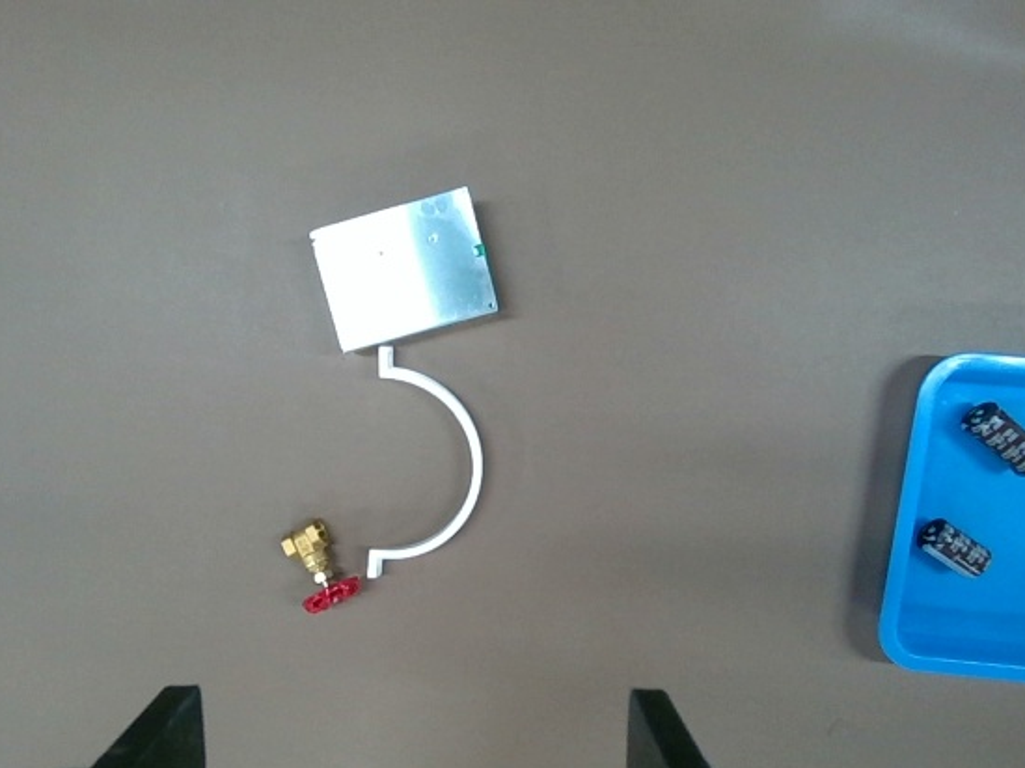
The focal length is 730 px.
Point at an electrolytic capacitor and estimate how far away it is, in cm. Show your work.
Pixel: (942, 539)
Endpoints: (923, 529), (984, 568)
Apparent span = √((984 - 923)² + (568 - 529)²) = 72 px
Actual span ≈ 5.9 cm
Distance = focal length × actual span / apparent span = 730 × 5.9 / 72 = 59.8 cm
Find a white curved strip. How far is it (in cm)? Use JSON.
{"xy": [390, 371], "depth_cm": 60.0}
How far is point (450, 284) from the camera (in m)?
0.570
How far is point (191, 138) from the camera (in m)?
0.602
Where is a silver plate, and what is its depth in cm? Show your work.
Pixel: (403, 269)
Endpoints: (327, 292), (483, 249)
Apparent span = √((483 - 327)² + (292 - 249)²) = 162 px
Actual span ≈ 12.9 cm
Distance = focal length × actual span / apparent span = 730 × 12.9 / 162 = 58.1 cm
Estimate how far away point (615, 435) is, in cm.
61.4
